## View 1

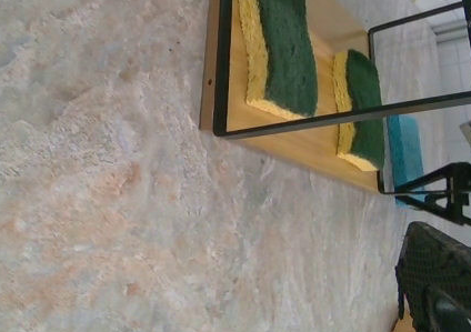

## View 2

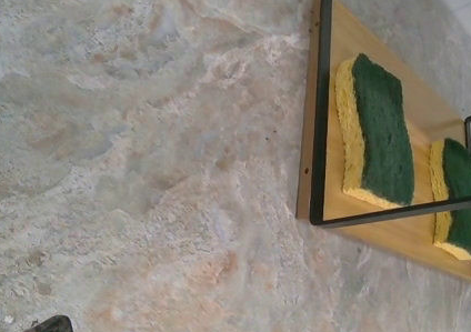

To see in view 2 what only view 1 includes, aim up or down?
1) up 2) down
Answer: 2) down
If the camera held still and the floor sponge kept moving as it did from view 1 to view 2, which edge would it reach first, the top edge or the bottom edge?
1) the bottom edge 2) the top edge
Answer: 1) the bottom edge
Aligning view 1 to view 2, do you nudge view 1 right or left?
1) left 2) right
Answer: 2) right
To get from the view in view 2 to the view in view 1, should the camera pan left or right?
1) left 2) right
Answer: 2) right
